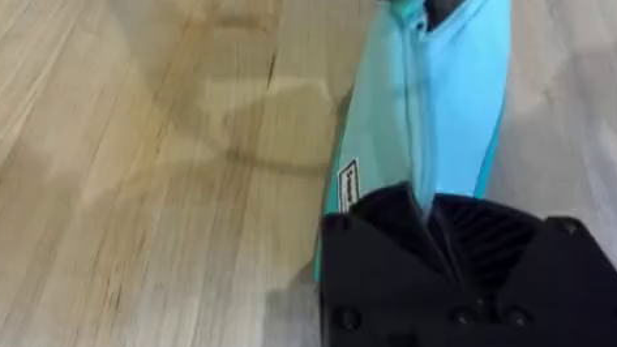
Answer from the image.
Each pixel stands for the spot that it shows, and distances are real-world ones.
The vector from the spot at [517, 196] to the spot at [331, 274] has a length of 213 mm.
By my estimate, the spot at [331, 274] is 139 mm from the camera.
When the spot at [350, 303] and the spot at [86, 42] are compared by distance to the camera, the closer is the spot at [350, 303].
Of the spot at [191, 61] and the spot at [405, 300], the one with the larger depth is the spot at [191, 61].
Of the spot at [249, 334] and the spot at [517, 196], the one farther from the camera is the spot at [517, 196].
